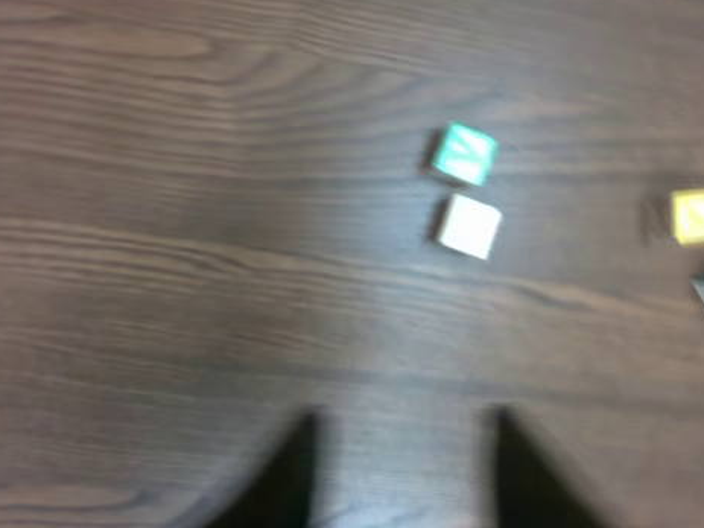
If the wrist rolled 180 degrees so the camera is upside down, would the green block seen at (466, 152) show up to the left or right of the yellow block seen at (695, 203)?
Right.
If this photo were cropped to just its right half, would most of the green block seen at (466, 152) survive the crop?
Yes.
